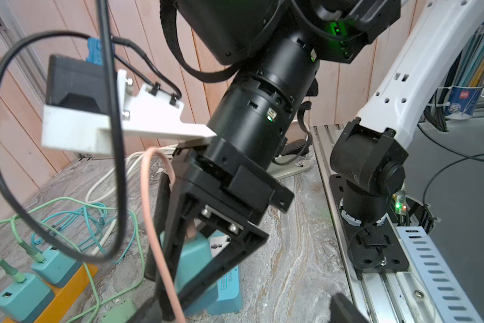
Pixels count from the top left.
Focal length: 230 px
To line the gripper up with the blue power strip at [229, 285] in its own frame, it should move 22 mm left and 168 mm down.
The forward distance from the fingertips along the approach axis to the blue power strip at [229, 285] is 142 mm.
